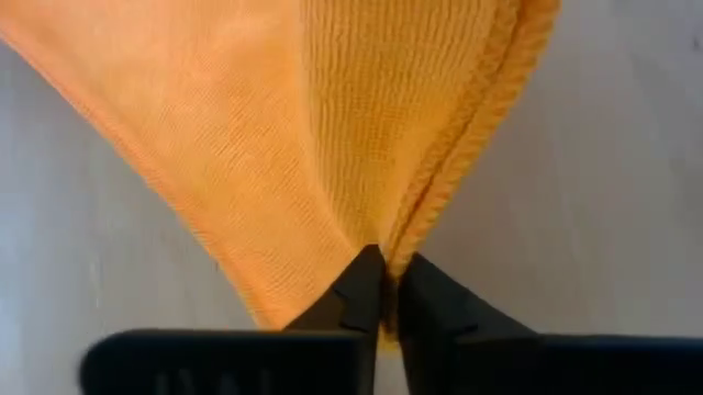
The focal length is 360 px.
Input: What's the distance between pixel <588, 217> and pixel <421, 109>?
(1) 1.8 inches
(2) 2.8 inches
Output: 2
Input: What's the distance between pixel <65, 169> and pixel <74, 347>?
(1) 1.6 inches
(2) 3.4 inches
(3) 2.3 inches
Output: 2
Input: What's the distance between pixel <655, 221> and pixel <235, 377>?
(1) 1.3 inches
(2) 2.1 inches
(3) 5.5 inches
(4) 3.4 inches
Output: 3
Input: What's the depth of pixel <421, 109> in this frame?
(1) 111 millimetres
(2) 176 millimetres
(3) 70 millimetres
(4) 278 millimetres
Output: 1
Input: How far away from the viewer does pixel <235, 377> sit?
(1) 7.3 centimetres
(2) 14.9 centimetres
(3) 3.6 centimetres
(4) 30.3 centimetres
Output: 3
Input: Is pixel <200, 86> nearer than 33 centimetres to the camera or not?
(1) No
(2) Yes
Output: 2
